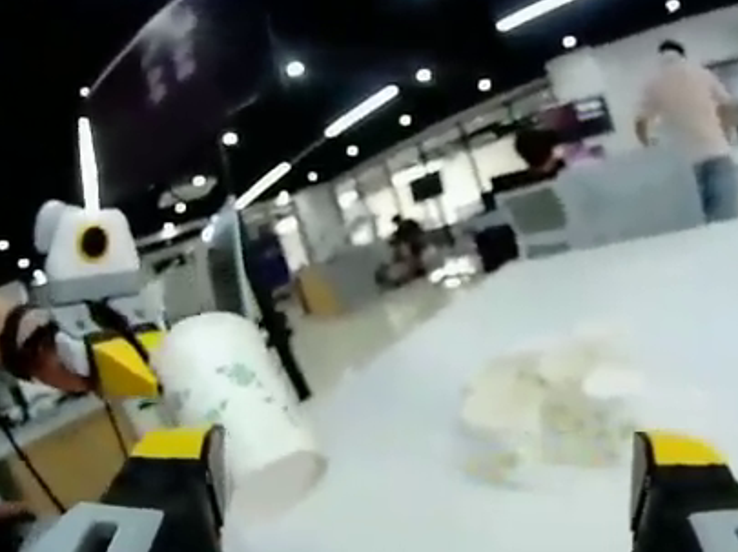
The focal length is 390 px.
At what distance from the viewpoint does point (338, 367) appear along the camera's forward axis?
3.413 metres

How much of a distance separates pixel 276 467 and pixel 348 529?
0.842ft

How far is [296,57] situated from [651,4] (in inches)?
165.25

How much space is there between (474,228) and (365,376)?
14.103ft

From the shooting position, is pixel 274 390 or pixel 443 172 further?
pixel 443 172

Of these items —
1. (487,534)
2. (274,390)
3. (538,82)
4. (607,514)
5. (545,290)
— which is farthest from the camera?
(538,82)

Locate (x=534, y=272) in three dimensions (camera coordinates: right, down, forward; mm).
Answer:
(476, -9, 1044)

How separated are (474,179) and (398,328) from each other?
8.510 feet

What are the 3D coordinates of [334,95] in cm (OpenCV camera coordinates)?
(-47.4, -217.7, 434.7)

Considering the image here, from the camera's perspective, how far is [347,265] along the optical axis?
5.336 m

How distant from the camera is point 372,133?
5302 mm

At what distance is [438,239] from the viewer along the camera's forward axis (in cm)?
531.4

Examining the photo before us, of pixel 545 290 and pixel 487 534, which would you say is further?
pixel 545 290

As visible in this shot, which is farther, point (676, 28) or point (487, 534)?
point (676, 28)

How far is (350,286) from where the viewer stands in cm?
536.2

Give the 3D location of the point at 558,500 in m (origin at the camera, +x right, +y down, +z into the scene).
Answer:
(0.151, 0.193, 0.258)

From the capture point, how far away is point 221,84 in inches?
23.27

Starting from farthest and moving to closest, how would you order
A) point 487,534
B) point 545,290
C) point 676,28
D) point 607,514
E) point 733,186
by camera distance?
point 676,28
point 733,186
point 545,290
point 487,534
point 607,514

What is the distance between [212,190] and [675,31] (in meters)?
6.783

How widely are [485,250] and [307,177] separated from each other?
2.717m

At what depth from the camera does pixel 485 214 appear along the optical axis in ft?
15.517

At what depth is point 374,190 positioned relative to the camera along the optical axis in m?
5.397

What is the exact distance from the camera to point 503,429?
0.925ft
